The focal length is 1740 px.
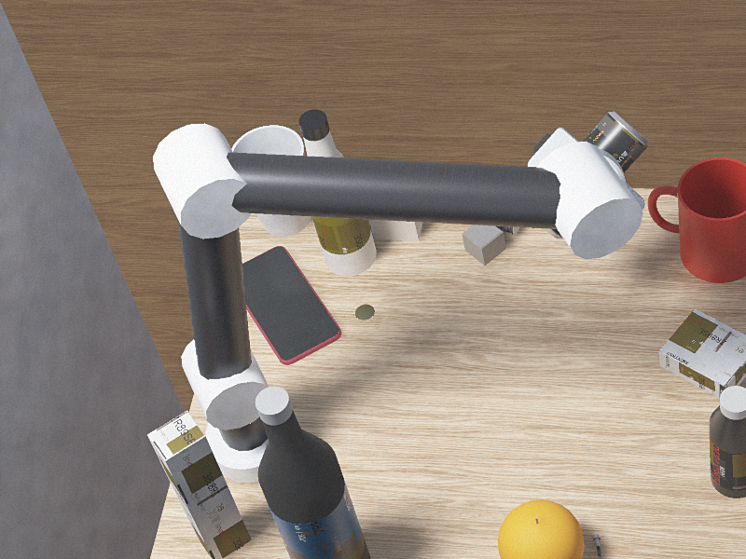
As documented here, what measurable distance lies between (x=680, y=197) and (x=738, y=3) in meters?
1.72

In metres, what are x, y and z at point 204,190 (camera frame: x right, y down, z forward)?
(-0.146, -0.077, 1.510)

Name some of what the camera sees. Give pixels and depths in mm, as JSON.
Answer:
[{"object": "coin", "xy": [365, 312], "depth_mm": 1952}, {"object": "phone", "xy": [286, 306], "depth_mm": 1968}]

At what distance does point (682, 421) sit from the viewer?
1799 mm

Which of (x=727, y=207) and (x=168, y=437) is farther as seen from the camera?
(x=727, y=207)

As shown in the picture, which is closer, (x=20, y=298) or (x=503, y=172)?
(x=503, y=172)

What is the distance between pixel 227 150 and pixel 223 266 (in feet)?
0.39

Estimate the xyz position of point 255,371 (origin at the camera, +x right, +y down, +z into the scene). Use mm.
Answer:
(-117, 92, 1742)

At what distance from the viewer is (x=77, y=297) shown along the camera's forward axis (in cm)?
217.9

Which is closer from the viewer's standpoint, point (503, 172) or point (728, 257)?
point (503, 172)

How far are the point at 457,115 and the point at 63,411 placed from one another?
4.721 ft

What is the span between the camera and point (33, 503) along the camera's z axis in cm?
206.5

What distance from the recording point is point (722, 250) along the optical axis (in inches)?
72.97

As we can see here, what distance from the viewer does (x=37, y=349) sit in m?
2.07

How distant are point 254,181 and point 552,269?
52.8 centimetres

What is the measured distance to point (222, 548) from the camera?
1.77 meters

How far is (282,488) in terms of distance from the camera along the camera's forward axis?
1589 mm

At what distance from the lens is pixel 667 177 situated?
320.5cm
